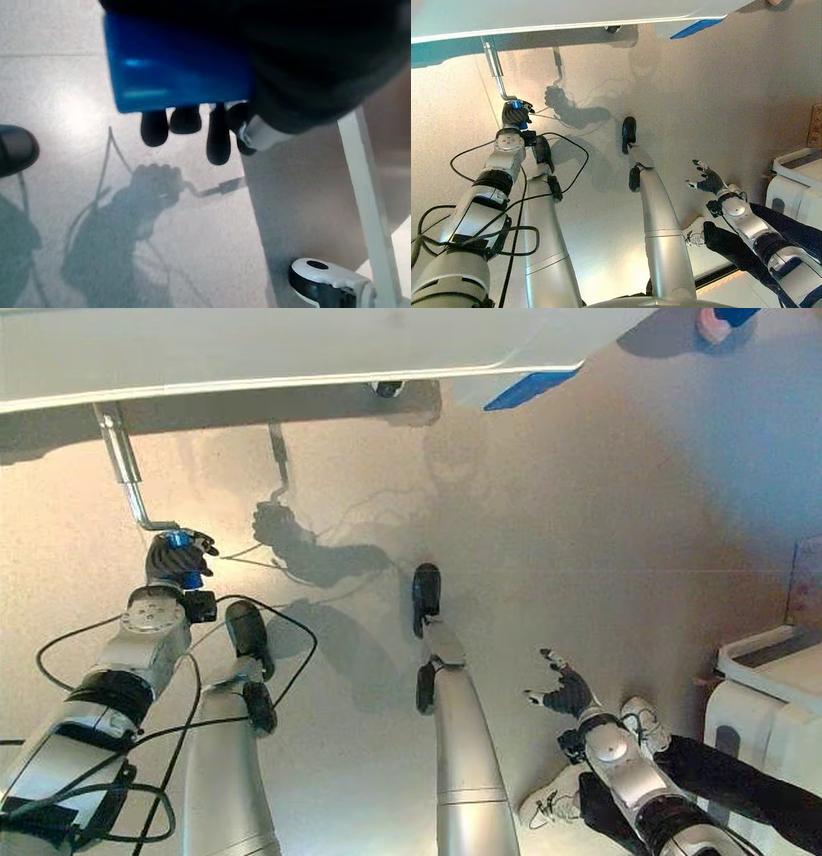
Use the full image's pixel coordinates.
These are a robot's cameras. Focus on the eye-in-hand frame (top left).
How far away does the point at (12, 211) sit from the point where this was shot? The camera sees the point at (12, 211) at a depth of 0.286 m.
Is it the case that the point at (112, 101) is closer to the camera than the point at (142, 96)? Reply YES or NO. NO
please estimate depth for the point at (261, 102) The camera is separated from the point at (261, 102) by 0.079 m.
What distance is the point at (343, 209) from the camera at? The point at (343, 209) is at a depth of 0.589 m.
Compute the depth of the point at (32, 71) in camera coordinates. From the viewpoint of this photo, the point at (32, 71) is 0.315 m away.
